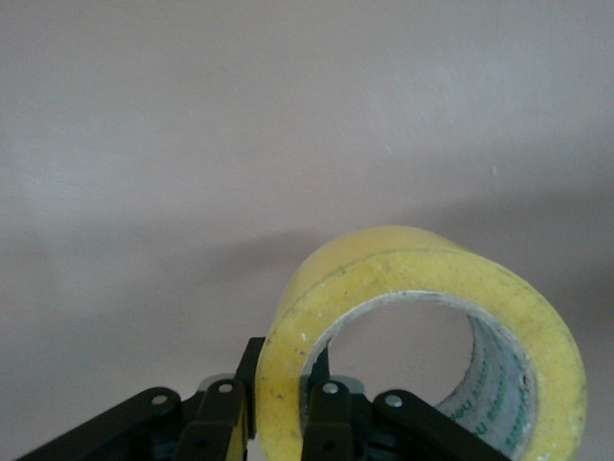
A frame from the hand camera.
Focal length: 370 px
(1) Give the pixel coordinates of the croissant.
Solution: I can't spot any croissant.
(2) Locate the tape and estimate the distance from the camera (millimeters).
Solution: (x=422, y=335), 324 millimetres
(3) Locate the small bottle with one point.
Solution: I don't see a small bottle.
